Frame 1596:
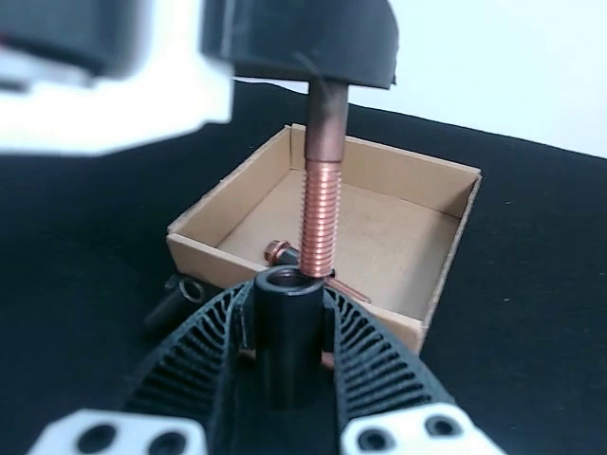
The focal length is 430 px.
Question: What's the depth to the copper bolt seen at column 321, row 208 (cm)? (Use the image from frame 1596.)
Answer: 11.1 cm

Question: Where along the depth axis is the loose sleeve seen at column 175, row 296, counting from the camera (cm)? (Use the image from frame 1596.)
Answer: 23.5 cm

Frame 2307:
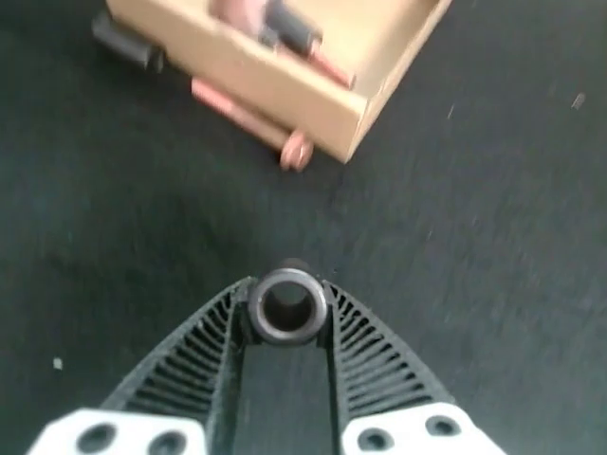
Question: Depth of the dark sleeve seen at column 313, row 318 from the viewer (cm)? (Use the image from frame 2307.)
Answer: 11.3 cm

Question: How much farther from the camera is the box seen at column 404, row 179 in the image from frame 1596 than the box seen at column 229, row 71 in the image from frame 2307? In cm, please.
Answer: 10.8 cm

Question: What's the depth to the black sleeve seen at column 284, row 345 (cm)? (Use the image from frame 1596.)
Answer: 11.7 cm

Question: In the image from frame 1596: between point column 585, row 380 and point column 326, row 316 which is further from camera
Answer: Point column 585, row 380

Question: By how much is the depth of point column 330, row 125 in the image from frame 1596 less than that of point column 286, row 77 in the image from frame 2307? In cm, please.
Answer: 9.9 cm

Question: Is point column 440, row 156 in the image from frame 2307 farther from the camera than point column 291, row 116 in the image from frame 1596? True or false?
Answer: False

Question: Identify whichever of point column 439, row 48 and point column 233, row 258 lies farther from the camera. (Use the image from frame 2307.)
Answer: Point column 439, row 48

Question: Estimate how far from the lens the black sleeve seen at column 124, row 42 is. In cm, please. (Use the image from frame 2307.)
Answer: 23.1 cm

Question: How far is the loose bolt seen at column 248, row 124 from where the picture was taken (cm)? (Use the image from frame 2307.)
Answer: 23.0 cm

